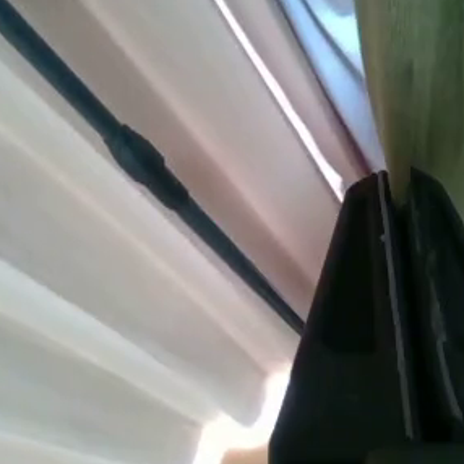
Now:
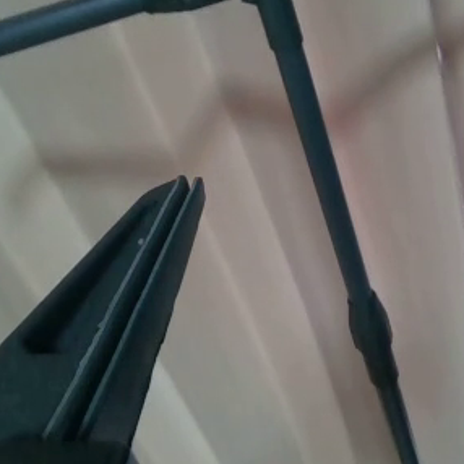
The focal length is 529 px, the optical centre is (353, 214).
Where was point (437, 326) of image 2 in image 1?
[252, 143]
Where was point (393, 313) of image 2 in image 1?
[208, 142]
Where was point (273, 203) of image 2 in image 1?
[20, 63]
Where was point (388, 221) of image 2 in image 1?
[160, 53]
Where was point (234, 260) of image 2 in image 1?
[21, 133]
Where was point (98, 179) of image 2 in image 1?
out of view
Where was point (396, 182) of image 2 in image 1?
[148, 10]
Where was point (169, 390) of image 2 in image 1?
[10, 270]
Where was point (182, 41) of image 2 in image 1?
out of view
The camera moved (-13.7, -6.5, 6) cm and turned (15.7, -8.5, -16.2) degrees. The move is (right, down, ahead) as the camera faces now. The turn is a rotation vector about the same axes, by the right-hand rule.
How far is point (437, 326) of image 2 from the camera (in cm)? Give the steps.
Same point in image 1: (252, 143)
Lens distortion: small
Without the rotation = (252, 143) rotated by (-15.7, 8.5, 16.2) degrees = (334, 273)
Parallax in x = 334 - 437 = -103 px
Pixels from centre = 334 - 353 = -19 px
Depth = (focal length * move right - pixels from centre * move ahead) / parallax = (529 * (-13.7) - (-19) * 6) / (-103) = (-7247.3 - (-114)) / (-103) = -7133.3 / (-103) = 69.3 cm
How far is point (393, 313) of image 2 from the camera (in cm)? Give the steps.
Same point in image 1: (208, 142)
Lens distortion: small
Without the rotation = (208, 142) rotated by (-15.7, 8.5, 16.2) degrees = (295, 261)
Parallax in x = 295 - 393 = -98 px
Pixels from centre = 295 - 353 = -58 px
Depth = (focal length * move right - pixels from centre * move ahead) / parallax = (529 * (-13.7) - (-58) * 6) / (-98) = (-7247.3 - (-348)) / (-98) = -6899.3 / (-98) = 70.4 cm
